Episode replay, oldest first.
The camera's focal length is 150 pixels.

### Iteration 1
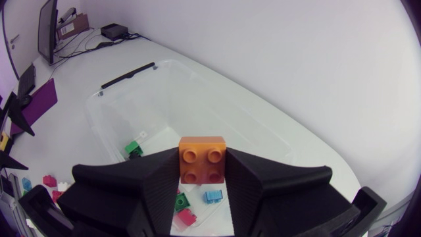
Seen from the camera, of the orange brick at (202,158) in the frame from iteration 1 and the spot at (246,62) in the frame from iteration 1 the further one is the spot at (246,62) in the frame from iteration 1.
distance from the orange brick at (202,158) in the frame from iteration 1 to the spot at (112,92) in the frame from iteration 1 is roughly 0.20 m

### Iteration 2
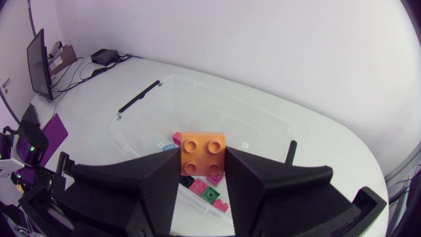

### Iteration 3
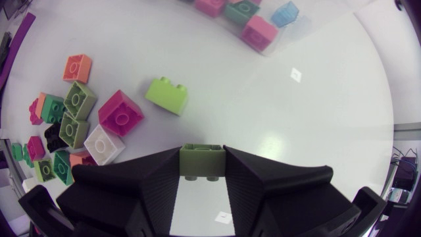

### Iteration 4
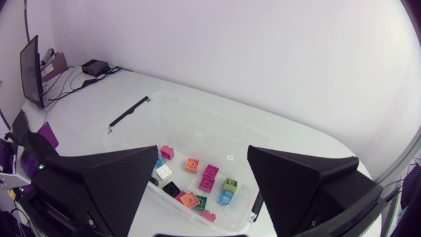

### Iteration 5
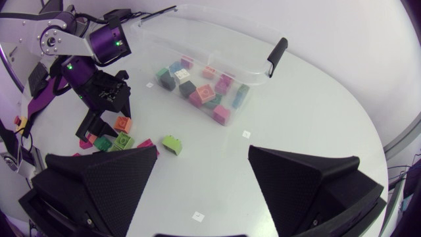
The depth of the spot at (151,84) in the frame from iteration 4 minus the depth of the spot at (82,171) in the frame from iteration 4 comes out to 0.65 m.
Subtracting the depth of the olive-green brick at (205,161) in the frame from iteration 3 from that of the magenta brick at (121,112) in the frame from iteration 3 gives 0.02 m.

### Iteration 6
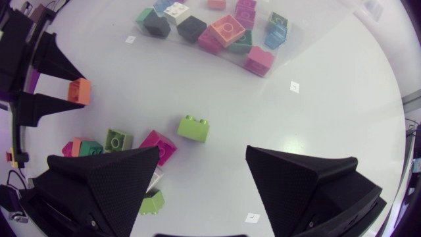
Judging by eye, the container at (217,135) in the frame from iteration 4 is 0.31 m from the camera.
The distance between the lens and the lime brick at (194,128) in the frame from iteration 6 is 0.15 m.
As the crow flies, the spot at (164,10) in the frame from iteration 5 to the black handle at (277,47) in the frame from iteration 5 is 0.27 m.
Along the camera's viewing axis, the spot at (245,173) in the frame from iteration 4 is 0.32 m out.
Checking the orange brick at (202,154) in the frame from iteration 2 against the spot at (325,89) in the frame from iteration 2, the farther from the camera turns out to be the spot at (325,89) in the frame from iteration 2.
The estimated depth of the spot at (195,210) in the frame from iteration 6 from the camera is 0.16 m.
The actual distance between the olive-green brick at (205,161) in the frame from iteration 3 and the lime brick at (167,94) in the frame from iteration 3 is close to 0.06 m.
